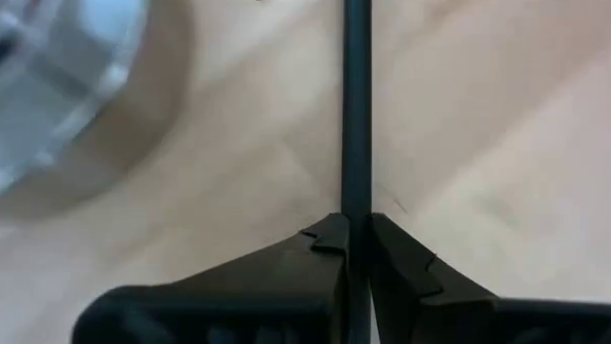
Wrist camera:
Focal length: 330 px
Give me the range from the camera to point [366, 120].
Point [366, 120] sits about 4.2 inches away.
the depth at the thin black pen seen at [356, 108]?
Roughly 4.2 inches from the viewpoint.
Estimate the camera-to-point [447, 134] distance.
Maybe 4.5 inches.
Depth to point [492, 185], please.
Roughly 4.4 inches.
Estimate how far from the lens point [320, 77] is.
Point [320, 77] sits about 4.6 inches away.
